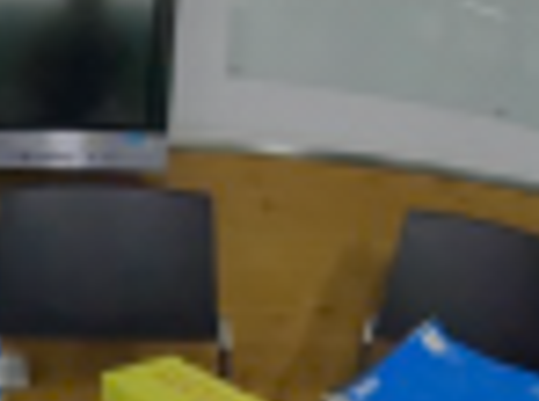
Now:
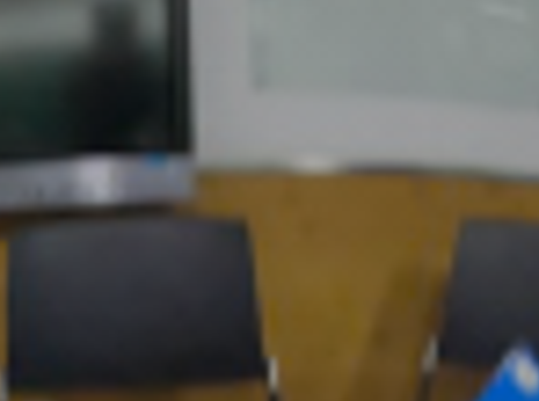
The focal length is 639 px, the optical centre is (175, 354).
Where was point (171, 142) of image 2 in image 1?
[149, 119]
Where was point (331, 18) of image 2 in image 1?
[306, 16]
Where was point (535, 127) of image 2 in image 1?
[488, 131]
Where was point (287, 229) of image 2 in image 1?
[248, 205]
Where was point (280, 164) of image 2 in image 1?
[246, 145]
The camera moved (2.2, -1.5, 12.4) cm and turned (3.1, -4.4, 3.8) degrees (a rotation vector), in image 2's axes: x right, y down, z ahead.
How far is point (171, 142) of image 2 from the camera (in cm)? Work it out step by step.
Match in image 1: (149, 119)
Lens distortion: too large to triangulate
Depth by eye ≈ 115.4 cm
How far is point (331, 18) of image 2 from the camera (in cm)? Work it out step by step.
Match in image 1: (306, 16)
Lens distortion: too large to triangulate
Depth by eye ≈ 118.6 cm
